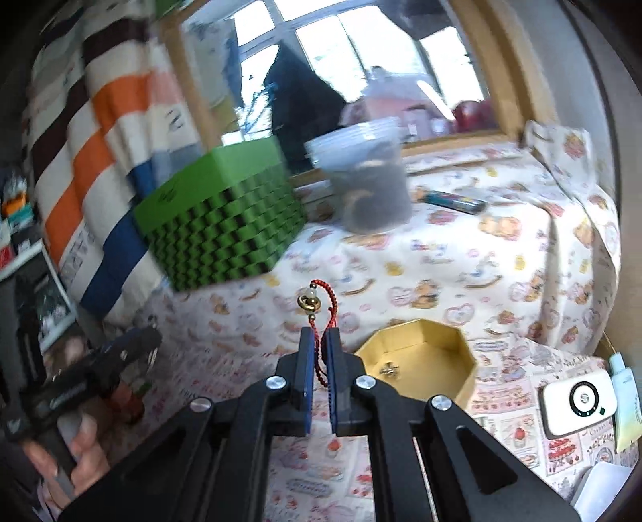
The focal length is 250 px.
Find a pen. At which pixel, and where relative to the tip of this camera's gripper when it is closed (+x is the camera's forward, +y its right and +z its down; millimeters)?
(454,201), offset (84, 134, -106)

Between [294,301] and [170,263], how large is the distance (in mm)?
170

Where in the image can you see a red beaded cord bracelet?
(332, 298)

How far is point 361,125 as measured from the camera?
7.21 inches

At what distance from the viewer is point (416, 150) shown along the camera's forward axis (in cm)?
29.6

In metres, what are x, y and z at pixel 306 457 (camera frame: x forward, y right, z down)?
(0.186, -0.012, 0.179)

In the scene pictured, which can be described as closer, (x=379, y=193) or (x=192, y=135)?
(x=379, y=193)

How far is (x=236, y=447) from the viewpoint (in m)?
0.048

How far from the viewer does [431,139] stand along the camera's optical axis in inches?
11.55

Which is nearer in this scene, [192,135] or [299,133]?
[192,135]

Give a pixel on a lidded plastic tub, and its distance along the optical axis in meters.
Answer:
(369,180), 0.208 meters

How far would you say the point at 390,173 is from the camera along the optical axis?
0.671 feet

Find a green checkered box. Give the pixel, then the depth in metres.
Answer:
(224,233), 0.229 metres

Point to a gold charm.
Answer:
(308,302)

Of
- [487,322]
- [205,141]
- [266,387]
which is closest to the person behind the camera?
[266,387]

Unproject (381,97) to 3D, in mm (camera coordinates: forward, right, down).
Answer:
(310, 99, -274)

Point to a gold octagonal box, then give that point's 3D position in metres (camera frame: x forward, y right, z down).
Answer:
[468,385], at (0.160, 0.123, 0.095)

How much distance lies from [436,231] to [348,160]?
0.100 metres

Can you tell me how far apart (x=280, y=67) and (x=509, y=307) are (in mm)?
718

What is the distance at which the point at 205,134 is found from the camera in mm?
366

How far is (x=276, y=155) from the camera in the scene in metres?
0.288

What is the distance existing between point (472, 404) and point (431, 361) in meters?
0.075

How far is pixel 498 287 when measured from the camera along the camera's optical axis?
0.644ft
